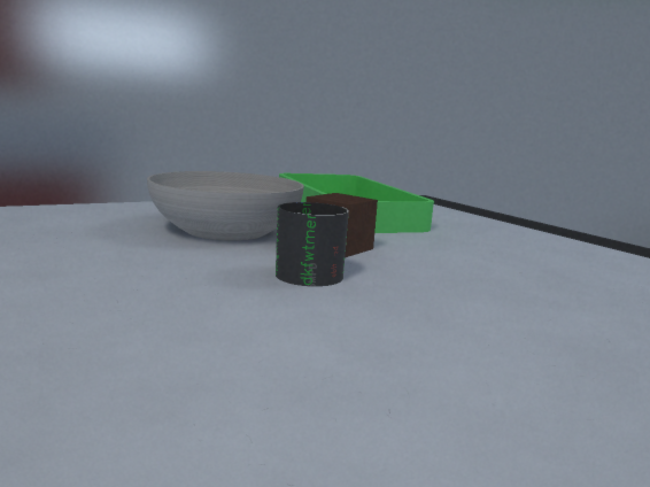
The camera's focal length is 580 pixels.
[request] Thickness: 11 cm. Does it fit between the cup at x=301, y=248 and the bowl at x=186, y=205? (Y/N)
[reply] N.
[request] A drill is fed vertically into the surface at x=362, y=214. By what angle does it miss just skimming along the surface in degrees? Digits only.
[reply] 0
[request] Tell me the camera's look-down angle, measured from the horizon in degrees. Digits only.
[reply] 13
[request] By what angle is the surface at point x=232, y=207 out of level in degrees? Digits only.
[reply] 75
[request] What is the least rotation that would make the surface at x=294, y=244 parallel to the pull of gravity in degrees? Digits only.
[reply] 1
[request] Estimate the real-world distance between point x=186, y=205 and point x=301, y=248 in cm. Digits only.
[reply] 14
